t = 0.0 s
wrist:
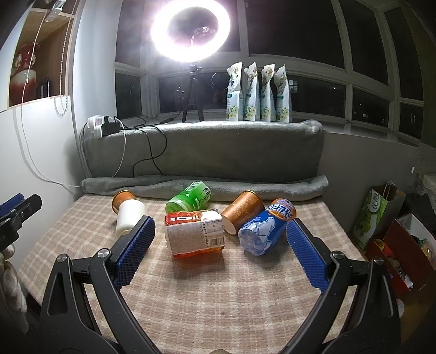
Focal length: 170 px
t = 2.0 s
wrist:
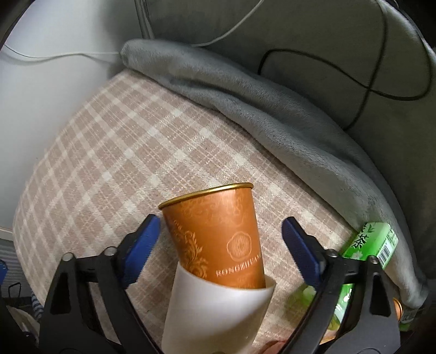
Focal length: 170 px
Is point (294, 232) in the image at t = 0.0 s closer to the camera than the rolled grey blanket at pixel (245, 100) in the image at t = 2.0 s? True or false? true
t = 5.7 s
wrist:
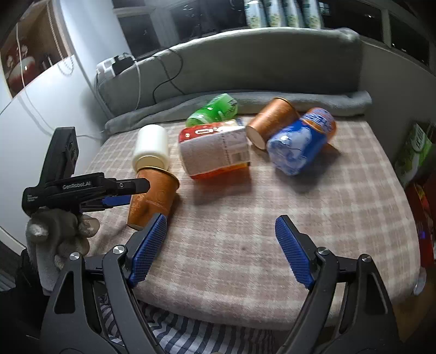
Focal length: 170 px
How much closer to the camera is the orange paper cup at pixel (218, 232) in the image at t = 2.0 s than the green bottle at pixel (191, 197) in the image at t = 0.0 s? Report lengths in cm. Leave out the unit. 28.6
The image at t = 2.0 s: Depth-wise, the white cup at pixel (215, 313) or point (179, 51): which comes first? white cup at pixel (215, 313)
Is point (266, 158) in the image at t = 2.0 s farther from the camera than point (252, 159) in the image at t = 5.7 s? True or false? false
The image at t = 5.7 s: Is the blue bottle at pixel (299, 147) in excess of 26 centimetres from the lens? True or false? false
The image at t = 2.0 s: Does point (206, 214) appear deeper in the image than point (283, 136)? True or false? false
